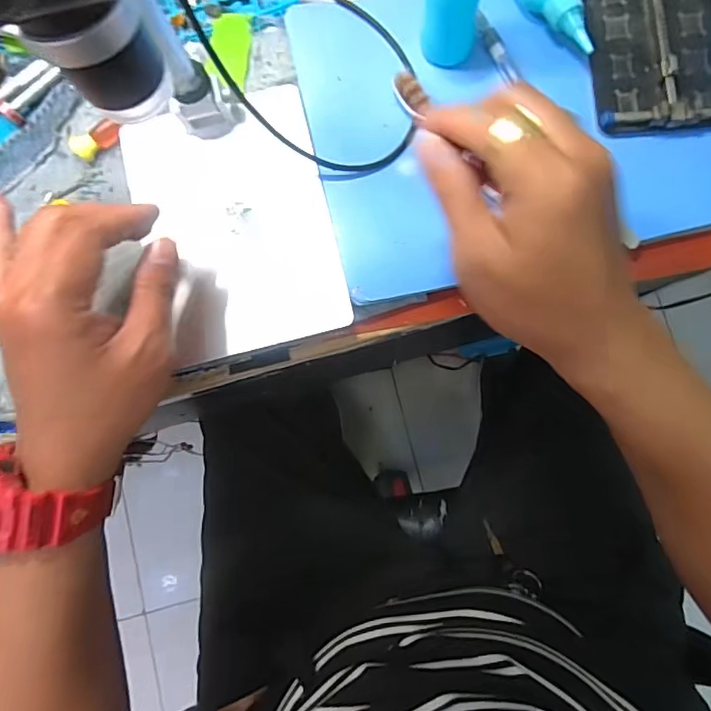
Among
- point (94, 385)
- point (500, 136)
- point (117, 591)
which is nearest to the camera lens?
point (500, 136)

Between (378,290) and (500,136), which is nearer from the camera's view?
(500,136)

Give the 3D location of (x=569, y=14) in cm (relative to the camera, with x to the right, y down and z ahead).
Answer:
(13.8, -21.9, 31.3)

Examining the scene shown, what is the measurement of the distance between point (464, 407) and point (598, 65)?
820 millimetres

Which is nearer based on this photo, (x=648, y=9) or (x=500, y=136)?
(x=500, y=136)

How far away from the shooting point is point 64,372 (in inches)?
10.31

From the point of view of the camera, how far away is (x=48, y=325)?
255 millimetres

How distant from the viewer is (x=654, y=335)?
0.785 feet

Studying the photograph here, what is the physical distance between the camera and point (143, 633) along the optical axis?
1.128 m

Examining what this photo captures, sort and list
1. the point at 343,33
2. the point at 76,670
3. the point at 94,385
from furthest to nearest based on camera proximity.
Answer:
the point at 343,33
the point at 76,670
the point at 94,385

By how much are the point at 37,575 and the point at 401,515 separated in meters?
0.428

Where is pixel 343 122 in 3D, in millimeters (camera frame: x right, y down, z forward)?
(-6, -156, 343)

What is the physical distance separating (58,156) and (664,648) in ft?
2.037

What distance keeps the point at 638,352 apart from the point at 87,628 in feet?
1.068

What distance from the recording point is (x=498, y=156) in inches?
8.19

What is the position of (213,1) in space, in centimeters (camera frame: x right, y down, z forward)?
(-9.7, -24.7, 36.1)

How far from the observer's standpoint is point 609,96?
1.077 ft

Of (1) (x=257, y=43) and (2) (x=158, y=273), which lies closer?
(2) (x=158, y=273)

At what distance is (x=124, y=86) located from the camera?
0.643ft

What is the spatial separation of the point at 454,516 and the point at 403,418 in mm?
494

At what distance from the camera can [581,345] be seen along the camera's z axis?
0.225 m

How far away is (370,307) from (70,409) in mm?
171

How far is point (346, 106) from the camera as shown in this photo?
13.55 inches
